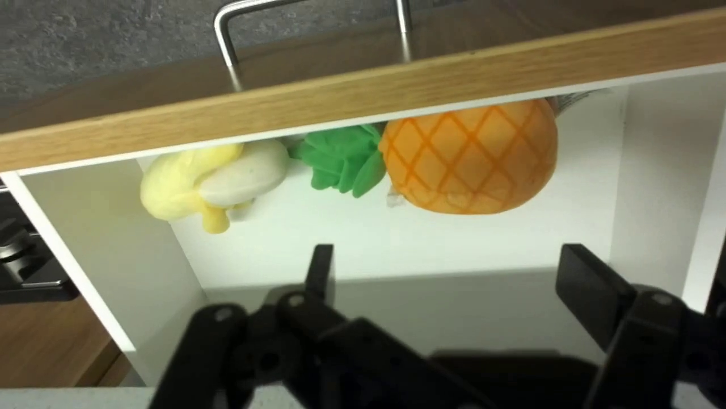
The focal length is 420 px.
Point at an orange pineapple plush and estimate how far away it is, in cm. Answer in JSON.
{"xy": [469, 158], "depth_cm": 21.8}
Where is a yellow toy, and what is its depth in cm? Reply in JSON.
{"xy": [205, 180], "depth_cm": 28.1}
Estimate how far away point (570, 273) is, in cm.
15.0
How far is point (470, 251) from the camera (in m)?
0.347
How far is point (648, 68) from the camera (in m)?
0.144
